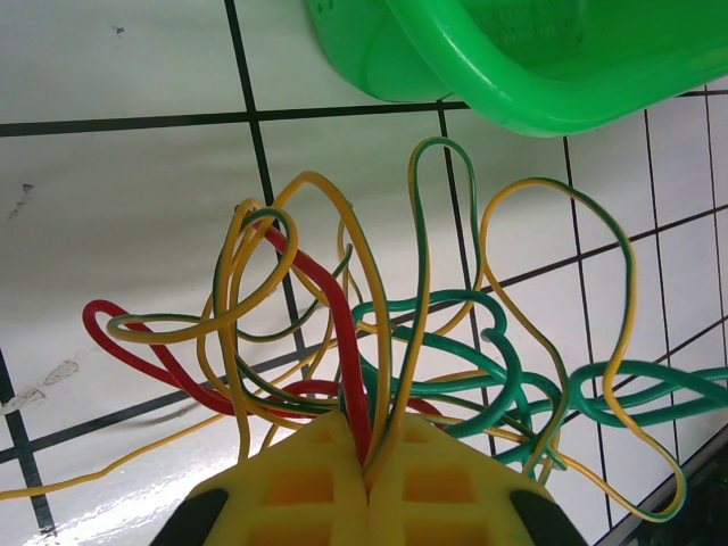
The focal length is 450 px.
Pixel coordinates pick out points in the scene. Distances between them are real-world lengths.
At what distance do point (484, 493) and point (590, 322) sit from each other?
27.4 cm

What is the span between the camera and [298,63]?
0.19 meters

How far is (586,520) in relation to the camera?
0.30 meters

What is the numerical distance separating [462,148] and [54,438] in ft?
0.71

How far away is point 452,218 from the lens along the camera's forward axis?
0.770 ft

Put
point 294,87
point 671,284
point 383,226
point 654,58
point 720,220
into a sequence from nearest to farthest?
point 654,58, point 294,87, point 383,226, point 671,284, point 720,220

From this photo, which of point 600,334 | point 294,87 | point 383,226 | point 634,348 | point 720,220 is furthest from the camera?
point 720,220

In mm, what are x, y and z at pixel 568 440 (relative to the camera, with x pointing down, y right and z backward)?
(108, 135, -291)

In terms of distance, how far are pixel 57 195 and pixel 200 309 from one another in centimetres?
6.1

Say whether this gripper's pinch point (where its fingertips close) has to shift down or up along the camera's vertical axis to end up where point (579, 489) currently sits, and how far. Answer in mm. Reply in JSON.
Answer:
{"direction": "down", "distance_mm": 110}

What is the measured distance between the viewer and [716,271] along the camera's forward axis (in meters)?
0.40

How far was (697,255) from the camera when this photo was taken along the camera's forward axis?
1.238 feet

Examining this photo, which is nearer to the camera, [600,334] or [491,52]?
[491,52]

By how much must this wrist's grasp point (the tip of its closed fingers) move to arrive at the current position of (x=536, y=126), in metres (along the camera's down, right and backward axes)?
(-0.076, 0.048, -0.033)

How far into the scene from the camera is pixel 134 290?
0.16 meters

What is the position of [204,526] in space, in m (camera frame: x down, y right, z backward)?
(0.031, -0.020, -0.055)

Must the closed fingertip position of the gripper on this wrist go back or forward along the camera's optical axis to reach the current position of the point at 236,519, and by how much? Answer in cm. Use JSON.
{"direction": "back", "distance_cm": 3.6}

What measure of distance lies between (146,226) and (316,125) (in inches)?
3.21

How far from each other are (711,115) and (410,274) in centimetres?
34.8

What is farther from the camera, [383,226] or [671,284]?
[671,284]

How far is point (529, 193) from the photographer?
0.27m

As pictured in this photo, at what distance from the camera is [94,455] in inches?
6.07

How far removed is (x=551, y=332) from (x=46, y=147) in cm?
26.9

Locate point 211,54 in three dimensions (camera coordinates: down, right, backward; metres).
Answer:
(-0.084, -0.057, -0.170)

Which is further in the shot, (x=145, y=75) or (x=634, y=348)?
(x=634, y=348)

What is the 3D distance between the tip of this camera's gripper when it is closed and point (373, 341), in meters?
0.12

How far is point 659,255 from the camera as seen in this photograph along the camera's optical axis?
0.34 meters
